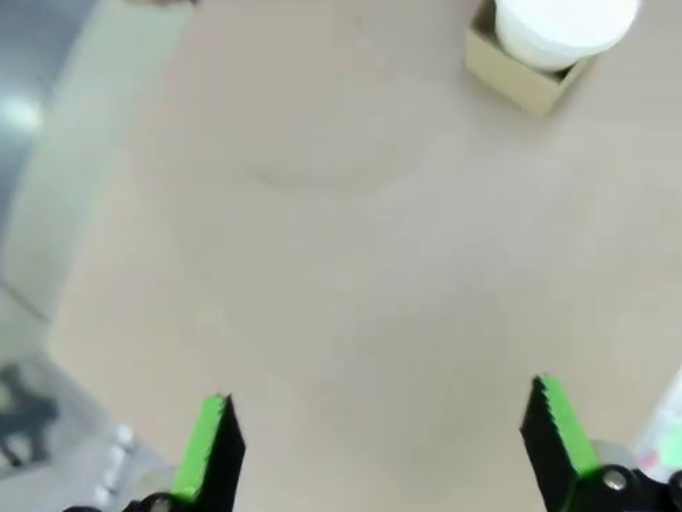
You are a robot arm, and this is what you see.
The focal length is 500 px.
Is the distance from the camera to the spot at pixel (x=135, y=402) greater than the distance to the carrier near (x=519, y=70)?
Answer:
Yes.
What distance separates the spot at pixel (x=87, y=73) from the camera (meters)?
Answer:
Approximately 1.539m.
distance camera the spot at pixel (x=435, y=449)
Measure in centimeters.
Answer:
Approximately 43.7cm.
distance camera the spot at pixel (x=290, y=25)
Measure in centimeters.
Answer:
Approximately 45.5cm.
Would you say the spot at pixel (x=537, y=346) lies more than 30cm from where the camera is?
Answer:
Yes.
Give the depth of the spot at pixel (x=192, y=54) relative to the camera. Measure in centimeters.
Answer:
Approximately 48.0cm.
